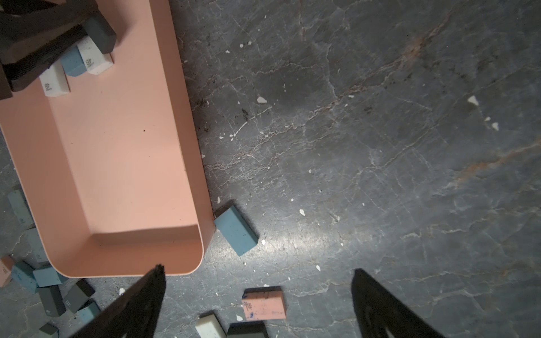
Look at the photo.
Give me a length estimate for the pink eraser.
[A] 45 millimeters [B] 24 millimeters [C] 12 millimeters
[A]
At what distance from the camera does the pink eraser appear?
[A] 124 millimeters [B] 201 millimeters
[B]
